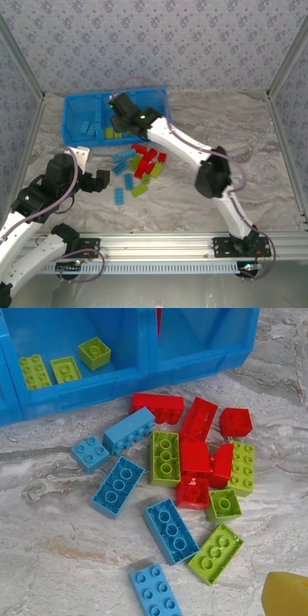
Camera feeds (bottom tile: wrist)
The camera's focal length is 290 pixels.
How far ahead of your fingertips is the light blue brick located at <160, 601>, counting only the way the gripper faces? In centimetres, please. Roughly is fine. 13
How far sideways must you move the gripper to be aligned with the light blue brick located at <160, 601>? In centimetres, please. Roughly is fine. right: 4
